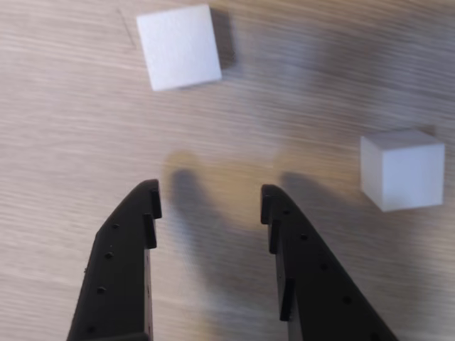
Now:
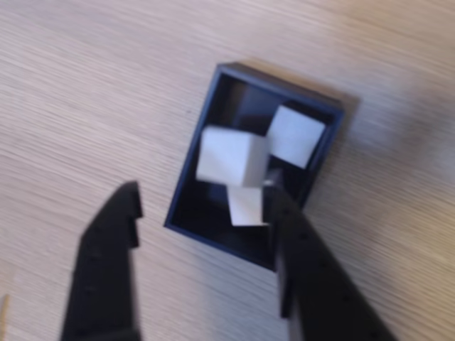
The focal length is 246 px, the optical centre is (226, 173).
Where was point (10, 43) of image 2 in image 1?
out of view
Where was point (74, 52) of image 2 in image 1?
out of view
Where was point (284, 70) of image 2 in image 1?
out of view
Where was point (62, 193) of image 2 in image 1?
out of view
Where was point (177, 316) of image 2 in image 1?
out of view
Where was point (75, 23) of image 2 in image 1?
out of view
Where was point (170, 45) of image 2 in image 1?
out of view
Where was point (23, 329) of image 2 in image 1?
out of view
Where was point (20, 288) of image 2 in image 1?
out of view
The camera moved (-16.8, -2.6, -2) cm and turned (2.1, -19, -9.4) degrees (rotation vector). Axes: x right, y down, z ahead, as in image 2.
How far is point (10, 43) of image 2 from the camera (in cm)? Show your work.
Same point in image 1: out of view, so can't triangulate
Estimated depth ~ 21.4 cm
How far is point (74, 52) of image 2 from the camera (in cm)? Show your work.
Same point in image 1: out of view, so can't triangulate
Estimated depth ~ 20.6 cm
